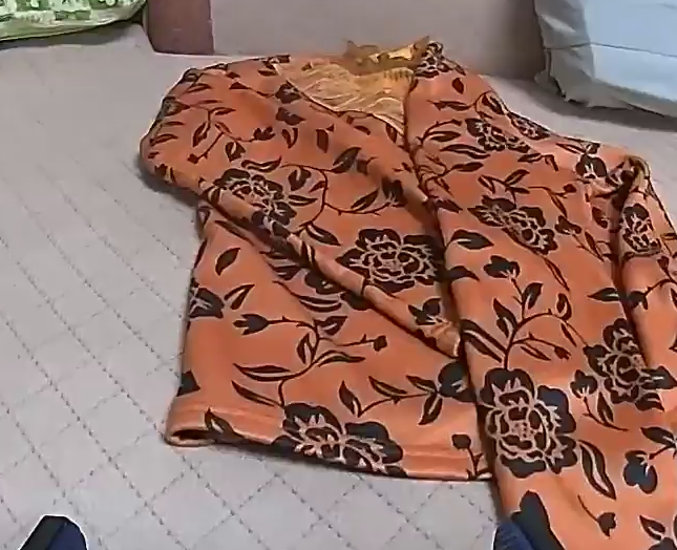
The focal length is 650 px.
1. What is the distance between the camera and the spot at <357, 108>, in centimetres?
Around 63.3cm.
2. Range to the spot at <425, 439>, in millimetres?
360mm or so.
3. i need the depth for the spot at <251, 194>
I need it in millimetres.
Approximately 506mm.
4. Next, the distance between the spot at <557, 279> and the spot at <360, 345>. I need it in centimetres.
About 16.4cm.
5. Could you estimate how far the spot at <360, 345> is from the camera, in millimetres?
Its depth is about 410mm.
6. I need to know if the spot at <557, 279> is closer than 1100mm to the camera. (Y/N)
Y
